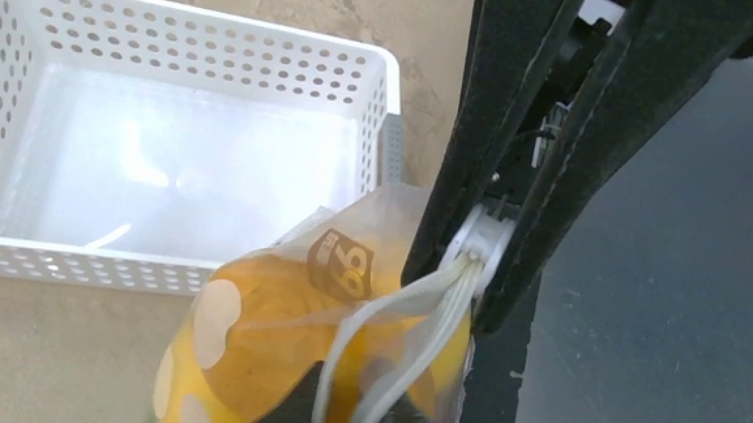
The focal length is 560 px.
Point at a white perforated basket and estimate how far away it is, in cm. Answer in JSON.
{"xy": [180, 124], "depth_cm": 46.8}
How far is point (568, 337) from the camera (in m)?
0.485
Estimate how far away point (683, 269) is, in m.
0.551
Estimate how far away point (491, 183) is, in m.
0.094
